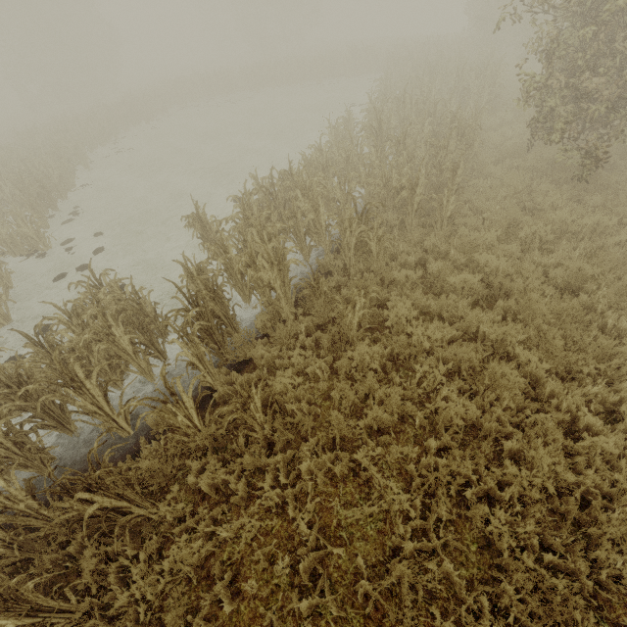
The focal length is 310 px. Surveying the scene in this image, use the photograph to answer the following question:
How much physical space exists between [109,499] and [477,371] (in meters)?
5.24

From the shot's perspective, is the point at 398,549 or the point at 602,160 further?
the point at 602,160

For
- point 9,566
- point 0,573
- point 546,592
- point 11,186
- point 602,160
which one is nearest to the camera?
point 546,592

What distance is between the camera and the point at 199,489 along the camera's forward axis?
14.7ft

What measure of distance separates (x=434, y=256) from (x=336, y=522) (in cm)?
573

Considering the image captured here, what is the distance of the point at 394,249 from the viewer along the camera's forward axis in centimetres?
750

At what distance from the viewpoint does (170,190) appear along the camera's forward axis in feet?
48.7

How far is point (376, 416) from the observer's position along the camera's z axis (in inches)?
183

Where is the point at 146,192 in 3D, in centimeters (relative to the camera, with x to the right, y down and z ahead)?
(-802, -581, 1505)

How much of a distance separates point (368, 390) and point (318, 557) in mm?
2327

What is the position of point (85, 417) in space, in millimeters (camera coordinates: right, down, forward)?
(-4257, 1950, 5859)

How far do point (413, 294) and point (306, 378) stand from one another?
109 inches

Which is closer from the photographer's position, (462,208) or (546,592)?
(546,592)

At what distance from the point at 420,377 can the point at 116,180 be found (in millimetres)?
18766

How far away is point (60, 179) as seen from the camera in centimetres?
1433

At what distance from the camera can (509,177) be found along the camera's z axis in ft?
27.0

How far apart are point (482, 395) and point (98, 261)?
11978 mm

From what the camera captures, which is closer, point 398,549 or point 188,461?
point 398,549

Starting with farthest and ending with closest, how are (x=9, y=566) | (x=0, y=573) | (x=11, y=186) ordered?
(x=11, y=186), (x=9, y=566), (x=0, y=573)

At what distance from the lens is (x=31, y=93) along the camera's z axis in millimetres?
30625

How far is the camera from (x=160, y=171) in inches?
669

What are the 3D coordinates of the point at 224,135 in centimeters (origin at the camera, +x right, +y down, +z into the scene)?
(-572, -1148, 2023)
